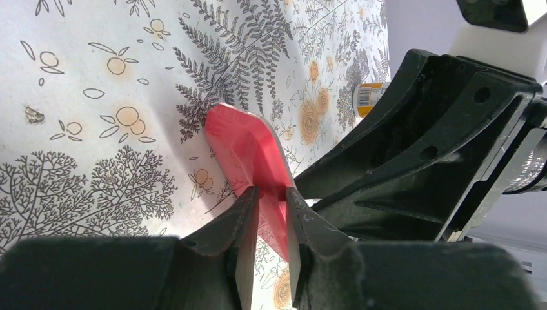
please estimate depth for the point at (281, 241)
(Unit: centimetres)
16.9 centimeters.
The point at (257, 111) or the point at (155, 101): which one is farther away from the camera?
The point at (257, 111).
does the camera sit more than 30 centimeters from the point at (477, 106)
No.
